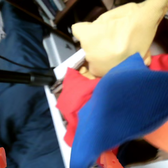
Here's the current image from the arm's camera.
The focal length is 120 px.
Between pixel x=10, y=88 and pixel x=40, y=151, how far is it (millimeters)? 284
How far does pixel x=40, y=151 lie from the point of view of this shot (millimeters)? 396
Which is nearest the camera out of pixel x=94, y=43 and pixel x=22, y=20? pixel x=94, y=43
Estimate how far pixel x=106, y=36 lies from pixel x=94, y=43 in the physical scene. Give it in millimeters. 15
